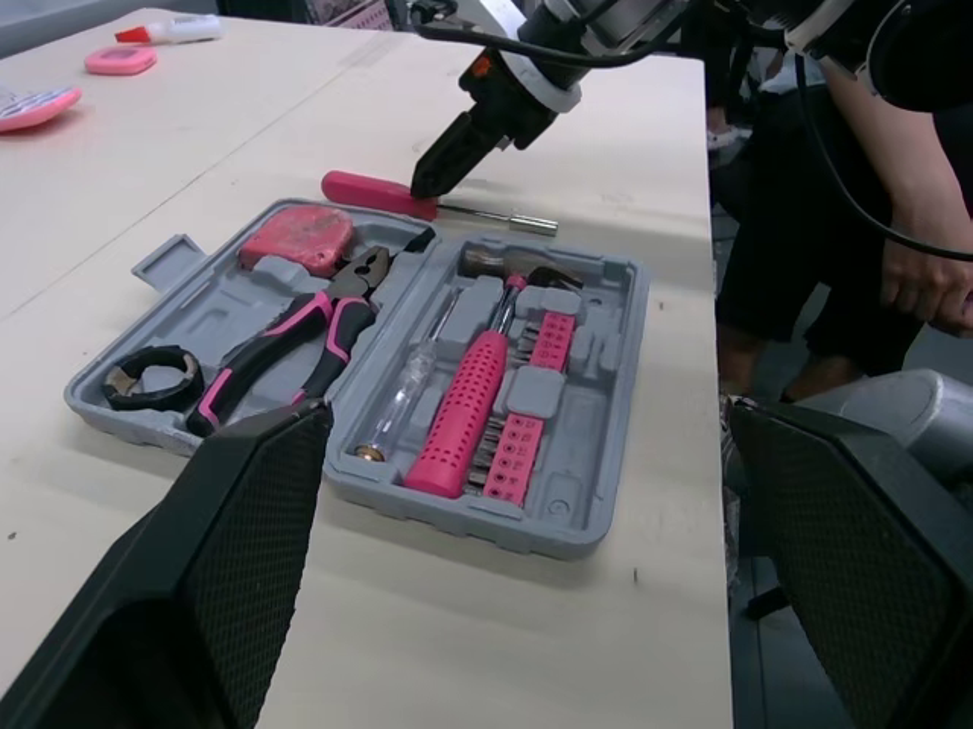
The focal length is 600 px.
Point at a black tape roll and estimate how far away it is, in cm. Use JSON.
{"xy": [126, 371], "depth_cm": 28.1}
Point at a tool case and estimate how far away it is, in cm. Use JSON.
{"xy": [215, 304], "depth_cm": 32.3}
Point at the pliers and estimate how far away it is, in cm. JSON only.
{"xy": [339, 310], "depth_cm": 31.1}
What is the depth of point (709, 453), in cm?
26.9
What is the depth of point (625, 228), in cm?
42.3
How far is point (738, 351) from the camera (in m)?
0.938
